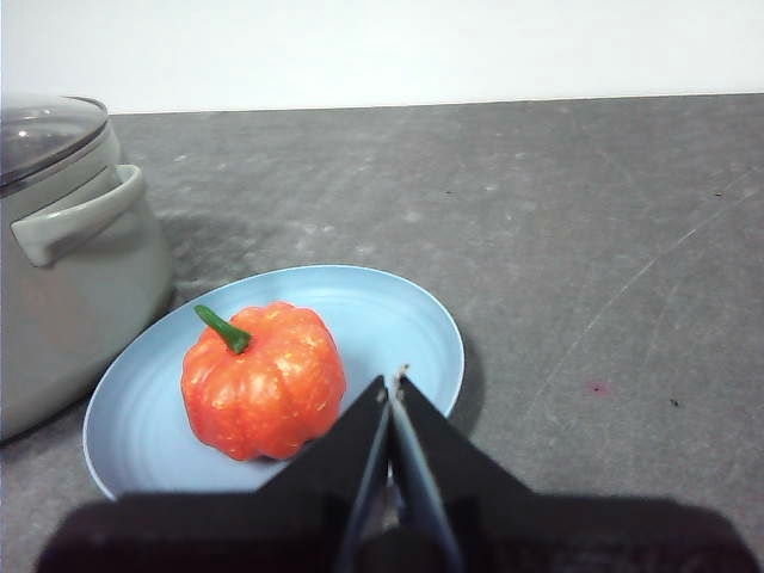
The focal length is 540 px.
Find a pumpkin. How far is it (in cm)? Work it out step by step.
Location: (264, 380)
Opposite edges: (186, 404), (341, 362)
Span in the image = √((341 − 186)² + (404 − 362)²) = 161 px
True span ≈ 7.4 cm
Distance from the camera = focal length × true span ÷ span in the image = 540 × 7.4 ÷ 161 = 24.8 cm
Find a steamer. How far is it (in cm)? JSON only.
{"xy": [66, 264], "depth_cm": 27.7}
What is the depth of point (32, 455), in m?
0.294
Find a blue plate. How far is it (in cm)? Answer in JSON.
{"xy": [394, 310], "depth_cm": 34.8}
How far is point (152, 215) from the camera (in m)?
0.361
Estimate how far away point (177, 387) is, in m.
0.320
